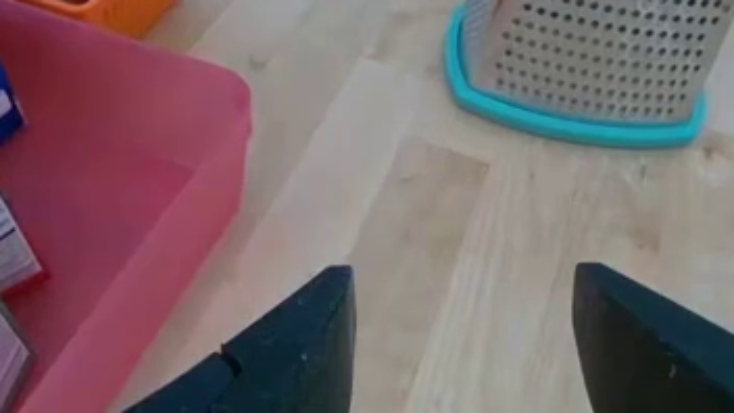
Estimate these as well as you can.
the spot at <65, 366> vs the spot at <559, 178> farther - the spot at <559, 178>
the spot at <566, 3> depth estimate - 32.6 cm
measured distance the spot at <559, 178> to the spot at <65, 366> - 24.8 cm
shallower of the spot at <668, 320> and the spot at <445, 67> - the spot at <668, 320>
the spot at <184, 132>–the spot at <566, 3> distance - 19.6 cm
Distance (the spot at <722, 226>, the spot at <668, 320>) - 29.8 cm
